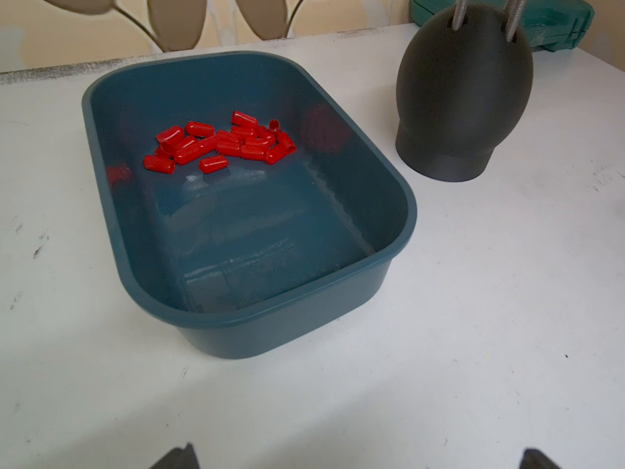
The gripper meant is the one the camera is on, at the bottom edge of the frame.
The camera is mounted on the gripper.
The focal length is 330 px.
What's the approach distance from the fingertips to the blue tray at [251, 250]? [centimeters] 16.9
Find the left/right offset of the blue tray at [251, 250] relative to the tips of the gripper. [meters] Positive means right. -0.080
